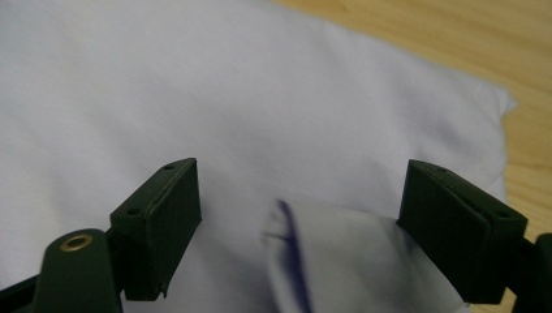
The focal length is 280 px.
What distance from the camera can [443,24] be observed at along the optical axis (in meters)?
0.188

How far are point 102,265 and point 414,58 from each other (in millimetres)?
179

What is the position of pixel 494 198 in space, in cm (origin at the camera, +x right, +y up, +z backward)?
(5.6, -1.1, -7.1)

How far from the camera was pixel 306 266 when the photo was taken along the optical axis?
0.090 m

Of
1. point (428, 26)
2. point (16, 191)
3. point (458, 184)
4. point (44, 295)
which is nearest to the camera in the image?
point (44, 295)

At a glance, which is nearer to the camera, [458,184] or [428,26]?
[458,184]

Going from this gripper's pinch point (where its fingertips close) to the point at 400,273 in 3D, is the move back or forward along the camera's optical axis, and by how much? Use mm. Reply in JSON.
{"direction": "back", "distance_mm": 22}

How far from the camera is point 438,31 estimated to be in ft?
0.604

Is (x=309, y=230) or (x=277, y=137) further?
(x=277, y=137)

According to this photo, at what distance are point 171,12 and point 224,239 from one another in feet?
0.489

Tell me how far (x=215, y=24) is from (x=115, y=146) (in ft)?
0.315

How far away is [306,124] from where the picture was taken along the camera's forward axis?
0.460ft

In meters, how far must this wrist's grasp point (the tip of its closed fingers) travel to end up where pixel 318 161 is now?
0.022

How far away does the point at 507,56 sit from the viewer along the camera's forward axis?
17.7cm

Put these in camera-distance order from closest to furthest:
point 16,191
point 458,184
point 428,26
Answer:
point 458,184, point 16,191, point 428,26

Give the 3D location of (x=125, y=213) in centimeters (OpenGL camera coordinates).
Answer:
(-3.4, -1.3, -6.4)

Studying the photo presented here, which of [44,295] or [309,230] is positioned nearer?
[44,295]

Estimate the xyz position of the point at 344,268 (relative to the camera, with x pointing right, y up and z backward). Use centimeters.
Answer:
(2.2, -3.6, -9.1)

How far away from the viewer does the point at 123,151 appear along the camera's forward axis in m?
0.123

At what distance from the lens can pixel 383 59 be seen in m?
0.167

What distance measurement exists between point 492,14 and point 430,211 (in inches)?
7.69

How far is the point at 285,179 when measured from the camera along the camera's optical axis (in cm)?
12.5

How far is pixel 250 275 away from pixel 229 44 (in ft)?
0.421

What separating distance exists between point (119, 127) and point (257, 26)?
0.100m

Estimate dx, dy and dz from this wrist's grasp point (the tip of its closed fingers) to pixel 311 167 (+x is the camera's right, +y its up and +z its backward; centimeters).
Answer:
(0.8, 0.4, -1.6)

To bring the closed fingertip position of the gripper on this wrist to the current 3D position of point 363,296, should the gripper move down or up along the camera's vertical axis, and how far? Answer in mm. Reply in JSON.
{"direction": "down", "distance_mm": 35}

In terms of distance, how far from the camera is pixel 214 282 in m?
0.087
